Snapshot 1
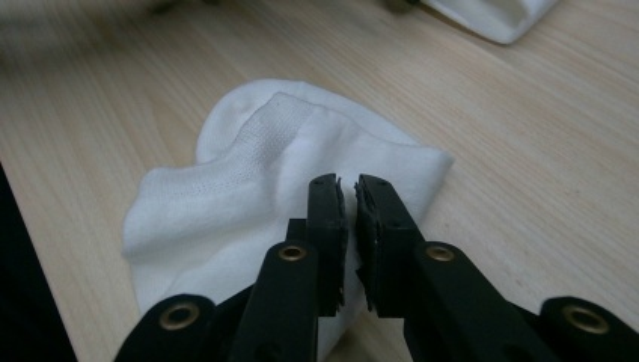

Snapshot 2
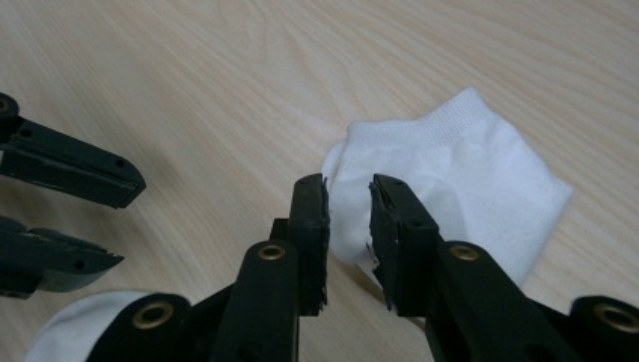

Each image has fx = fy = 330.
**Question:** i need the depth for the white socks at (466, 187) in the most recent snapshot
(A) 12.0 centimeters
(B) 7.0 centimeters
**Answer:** (A)

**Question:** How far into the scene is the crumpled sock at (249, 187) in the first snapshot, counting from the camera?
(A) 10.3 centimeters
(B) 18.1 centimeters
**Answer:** (A)

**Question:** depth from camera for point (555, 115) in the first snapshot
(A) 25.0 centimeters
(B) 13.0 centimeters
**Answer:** (B)

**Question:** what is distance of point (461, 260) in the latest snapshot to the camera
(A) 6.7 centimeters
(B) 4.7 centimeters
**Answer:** (A)

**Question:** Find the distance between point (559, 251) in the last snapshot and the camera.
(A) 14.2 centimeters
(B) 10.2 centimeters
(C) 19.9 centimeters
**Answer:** (A)

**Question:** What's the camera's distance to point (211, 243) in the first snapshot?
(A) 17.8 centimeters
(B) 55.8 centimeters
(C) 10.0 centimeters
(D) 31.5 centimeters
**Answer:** (C)

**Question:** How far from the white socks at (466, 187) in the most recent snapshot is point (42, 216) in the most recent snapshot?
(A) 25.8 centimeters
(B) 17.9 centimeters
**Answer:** (B)

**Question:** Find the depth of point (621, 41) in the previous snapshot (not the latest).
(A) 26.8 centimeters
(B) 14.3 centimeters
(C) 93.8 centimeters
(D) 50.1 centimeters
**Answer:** (B)

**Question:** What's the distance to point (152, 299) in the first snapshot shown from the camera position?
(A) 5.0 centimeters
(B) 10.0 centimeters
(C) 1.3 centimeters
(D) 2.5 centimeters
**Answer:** (B)

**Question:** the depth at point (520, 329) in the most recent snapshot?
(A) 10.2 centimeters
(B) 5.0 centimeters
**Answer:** (B)

